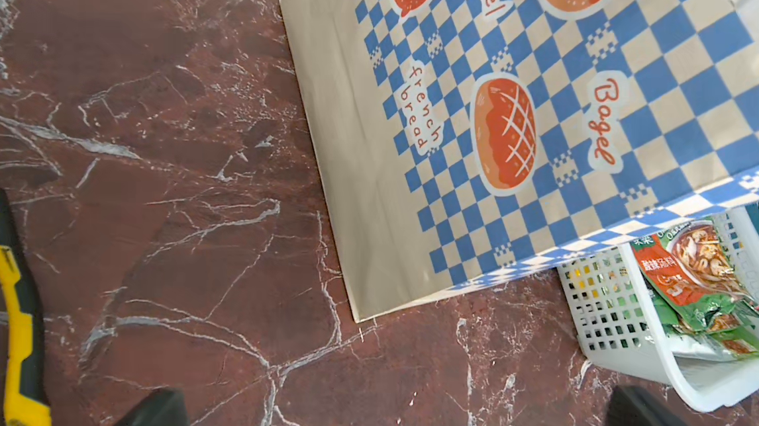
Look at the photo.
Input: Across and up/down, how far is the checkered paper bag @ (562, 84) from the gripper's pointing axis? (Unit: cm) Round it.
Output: 7 cm to the right / 3 cm up
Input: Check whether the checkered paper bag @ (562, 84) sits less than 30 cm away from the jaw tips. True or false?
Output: true
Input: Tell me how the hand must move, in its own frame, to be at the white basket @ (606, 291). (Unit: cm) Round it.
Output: 19 cm to the right / 20 cm down / 24 cm forward
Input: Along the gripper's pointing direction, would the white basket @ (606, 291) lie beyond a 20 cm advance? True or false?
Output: true
